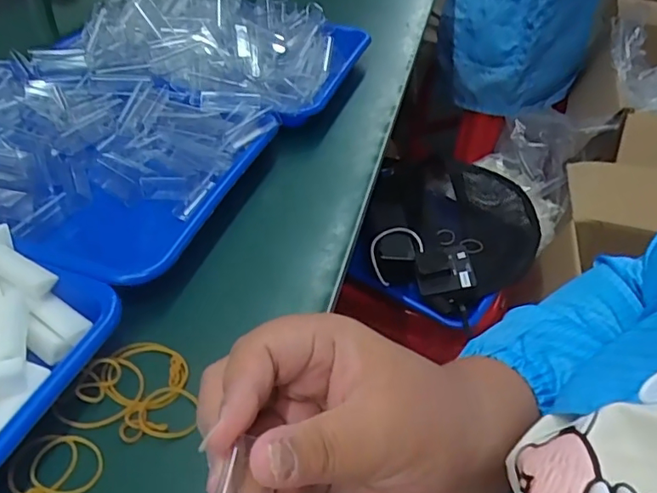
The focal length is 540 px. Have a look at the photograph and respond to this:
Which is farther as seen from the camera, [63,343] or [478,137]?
[478,137]

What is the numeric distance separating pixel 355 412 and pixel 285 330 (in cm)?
4.5

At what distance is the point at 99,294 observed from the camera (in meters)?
0.317

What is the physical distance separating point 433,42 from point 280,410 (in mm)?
1389

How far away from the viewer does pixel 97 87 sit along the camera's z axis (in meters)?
0.478

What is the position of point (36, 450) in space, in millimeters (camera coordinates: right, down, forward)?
(-150, 104, 266)

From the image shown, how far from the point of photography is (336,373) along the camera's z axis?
0.773 feet

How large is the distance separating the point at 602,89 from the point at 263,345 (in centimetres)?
146.0

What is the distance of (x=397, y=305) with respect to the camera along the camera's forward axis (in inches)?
29.95

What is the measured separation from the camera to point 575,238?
822 mm

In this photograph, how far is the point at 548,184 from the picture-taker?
4.278 ft

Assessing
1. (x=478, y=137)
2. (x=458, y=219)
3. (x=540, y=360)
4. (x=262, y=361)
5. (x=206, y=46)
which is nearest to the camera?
(x=262, y=361)

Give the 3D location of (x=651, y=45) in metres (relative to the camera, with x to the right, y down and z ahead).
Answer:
(0.814, -0.509, 1.439)

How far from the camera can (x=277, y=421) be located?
24.3cm

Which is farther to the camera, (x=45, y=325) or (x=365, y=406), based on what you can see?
(x=45, y=325)

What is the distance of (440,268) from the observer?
2.398ft

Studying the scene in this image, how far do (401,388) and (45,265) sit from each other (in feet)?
0.763

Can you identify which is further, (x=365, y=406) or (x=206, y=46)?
(x=206, y=46)

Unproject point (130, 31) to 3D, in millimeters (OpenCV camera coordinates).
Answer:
(-196, -212, 523)

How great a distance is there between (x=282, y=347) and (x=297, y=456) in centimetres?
4.7

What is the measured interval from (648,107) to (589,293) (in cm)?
102.7

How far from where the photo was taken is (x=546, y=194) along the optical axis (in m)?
1.315

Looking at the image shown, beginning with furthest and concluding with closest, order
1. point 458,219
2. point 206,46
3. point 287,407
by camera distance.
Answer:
point 458,219, point 206,46, point 287,407
